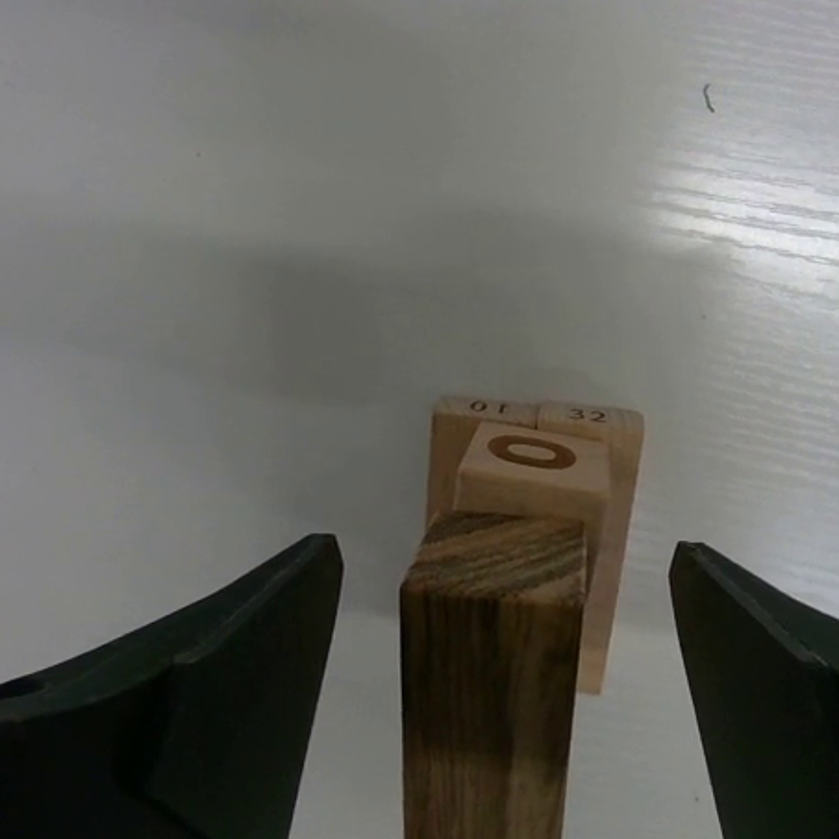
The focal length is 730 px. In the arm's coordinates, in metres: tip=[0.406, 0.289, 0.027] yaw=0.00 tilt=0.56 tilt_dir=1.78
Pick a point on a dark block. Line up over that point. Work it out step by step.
Dark block: pixel (486, 725)
Where the gripper would land: (499, 559)
Error right in the picture ~ 0.002 m
Error up in the picture ~ -0.016 m
Picture right, in the arm's axes = (cos(yaw), sin(yaw)) = (cos(0.00), sin(0.00)) = (1.000, 0.000)
Picture up, in the arm's axes = (-sin(yaw), cos(yaw)) = (0.000, 1.000)
Move = error right * picture right + error up * picture up = 0.002 * (1.000, 0.000) + (-0.016) * (0.000, 1.000) = (0.002, -0.016) m
Target = tip + move = (0.406, 0.289) + (0.002, -0.016) = (0.408, 0.273) m
Distance to move = sqrt(0.002**2 + (-0.016)**2) = 0.016 m
Lined up to begin with (within 0.02 m)? 0.016 < 0.02, so yes
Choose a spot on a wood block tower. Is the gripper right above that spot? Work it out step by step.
Wood block tower: pixel (517, 486)
Where the gripper would land: (499, 559)
Error right in the picture ~ 0.004 m
Error up in the picture ~ 0.017 m
Picture right, in the arm's axes = (cos(yaw), sin(yaw)) = (cos(0.00), sin(0.00)) = (1.000, 0.000)
Picture up, in the arm's axes = (-sin(yaw), cos(yaw)) = (0.000, 1.000)
Move = error right * picture right + error up * picture up = 0.004 * (1.000, 0.000) + 0.017 * (0.000, 1.000) = (0.004, 0.017) m
Target = tip + move = (0.406, 0.289) + (0.004, 0.017) = (0.410, 0.306) m
Distance to move = sqrt(0.004**2 + 0.017**2) = 0.017 m
Lined up (within 0.02 m)? 0.017 < 0.02, so yes
